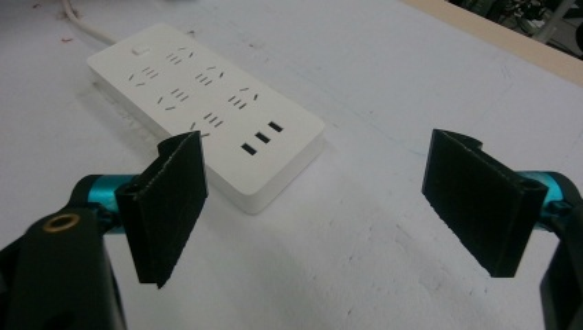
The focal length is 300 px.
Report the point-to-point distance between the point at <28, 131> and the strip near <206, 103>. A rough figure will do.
about 6 inches
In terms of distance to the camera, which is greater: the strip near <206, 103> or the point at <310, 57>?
the point at <310, 57>
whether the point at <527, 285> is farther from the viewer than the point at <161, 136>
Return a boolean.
false
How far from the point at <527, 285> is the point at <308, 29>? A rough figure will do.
about 12 inches
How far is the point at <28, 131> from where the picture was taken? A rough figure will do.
about 10 inches
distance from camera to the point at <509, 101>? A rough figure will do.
about 11 inches
